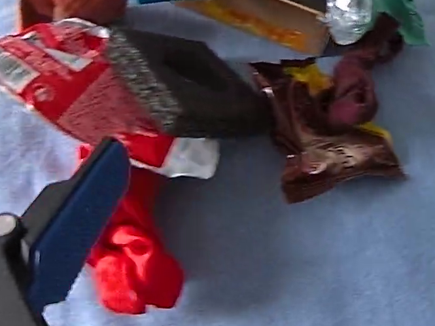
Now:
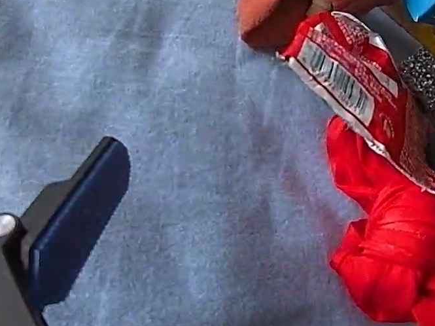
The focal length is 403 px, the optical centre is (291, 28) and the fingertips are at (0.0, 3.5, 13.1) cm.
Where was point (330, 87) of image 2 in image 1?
out of view
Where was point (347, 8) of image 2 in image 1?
[76, 15]
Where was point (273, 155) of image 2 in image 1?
[38, 145]
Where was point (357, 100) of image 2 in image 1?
[15, 76]
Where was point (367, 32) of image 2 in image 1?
[88, 27]
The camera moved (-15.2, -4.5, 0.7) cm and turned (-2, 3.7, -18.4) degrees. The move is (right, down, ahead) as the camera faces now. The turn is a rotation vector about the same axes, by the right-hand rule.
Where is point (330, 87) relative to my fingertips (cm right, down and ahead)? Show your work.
Match in image 1: out of view, so can't triangulate
Depth ≈ 12.4 cm
Right of the camera = (x - centre x) × depth / focal length = (330 - 291) × 12.4 / 403 = 1.2 cm
Down from the camera = (y - centre y) × depth / focal length = (87 - 28) × 12.4 / 403 = 1.8 cm
From the fingertips = (right, down, depth) - fingertips = (1.2, 1.8, 12.4) - (0.0, 3.5, 13.1) = (1.2, -1.7, -0.7) cm
If I closed now, would that point be between the fingertips? maybe
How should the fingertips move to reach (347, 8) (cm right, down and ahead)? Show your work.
Match in image 1: (76, 15)
Lens distortion: too large to triangulate
Depth ≈ 19.0 cm
Right of the camera = (x - centre x) × depth / focal length = (347 - 291) × 19.0 / 403 = 2.6 cm
Down from the camera = (y - centre y) × depth / focal length = (8 - 28) × 19.0 / 403 = -0.9 cm
From the fingertips = (right, down, depth) - fingertips = (2.6, -0.9, 19.0) - (0.0, 3.5, 13.1) = (2.6, -4.4, 5.9) cm
If I closed now, would that point be between the fingertips? no
